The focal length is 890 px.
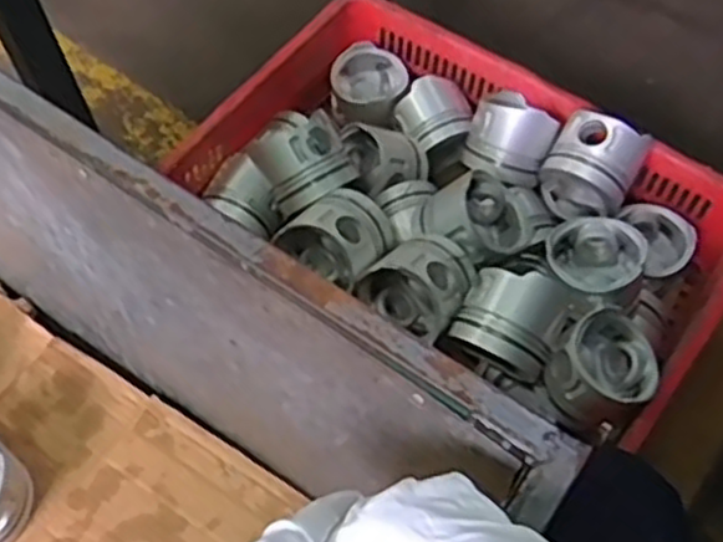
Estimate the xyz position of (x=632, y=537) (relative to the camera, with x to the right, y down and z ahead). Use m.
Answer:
(0.201, 0.198, 0.653)

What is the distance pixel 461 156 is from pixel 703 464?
0.481 meters

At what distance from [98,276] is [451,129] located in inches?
22.83

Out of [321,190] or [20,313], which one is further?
[321,190]

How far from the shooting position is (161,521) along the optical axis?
2.659 ft

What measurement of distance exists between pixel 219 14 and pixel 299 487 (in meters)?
1.102

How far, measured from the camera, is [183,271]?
0.592 metres

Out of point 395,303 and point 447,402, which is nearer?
point 447,402

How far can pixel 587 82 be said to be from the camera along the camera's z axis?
5.523ft

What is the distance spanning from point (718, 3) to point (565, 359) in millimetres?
1023

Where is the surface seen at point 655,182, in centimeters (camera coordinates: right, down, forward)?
(37.1, -11.2, 111.0)

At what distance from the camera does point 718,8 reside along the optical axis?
63.77 inches

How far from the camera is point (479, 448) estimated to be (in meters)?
0.493

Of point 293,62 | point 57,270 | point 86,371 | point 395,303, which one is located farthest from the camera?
point 293,62

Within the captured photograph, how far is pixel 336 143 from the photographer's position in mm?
1045

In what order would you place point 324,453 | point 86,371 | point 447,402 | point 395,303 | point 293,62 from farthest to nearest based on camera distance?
1. point 293,62
2. point 395,303
3. point 86,371
4. point 324,453
5. point 447,402

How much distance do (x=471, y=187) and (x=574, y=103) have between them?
0.213 metres

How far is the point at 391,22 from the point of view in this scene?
3.935 ft

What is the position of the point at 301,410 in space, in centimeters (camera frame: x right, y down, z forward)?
(-4.4, 10.3, 65.6)

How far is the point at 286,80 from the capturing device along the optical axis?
112.9cm

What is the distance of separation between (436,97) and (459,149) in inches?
3.33

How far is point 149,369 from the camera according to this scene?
86.1 centimetres

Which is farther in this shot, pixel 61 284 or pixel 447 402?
pixel 61 284
